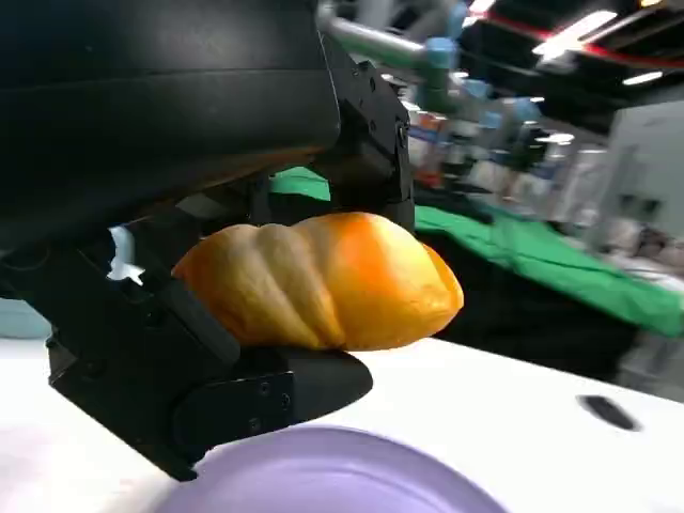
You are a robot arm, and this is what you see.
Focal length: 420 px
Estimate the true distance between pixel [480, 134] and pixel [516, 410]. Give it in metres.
My estimate is 0.897 m.
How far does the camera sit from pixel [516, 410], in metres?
Estimated at 0.400 m.
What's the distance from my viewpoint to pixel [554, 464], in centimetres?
The depth is 33.4 cm.
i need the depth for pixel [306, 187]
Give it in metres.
The camera is 0.696 m from pixel [306, 187].
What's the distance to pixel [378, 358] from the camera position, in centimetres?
I'd say 42.5 cm.
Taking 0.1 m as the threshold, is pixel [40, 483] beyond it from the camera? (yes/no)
Yes
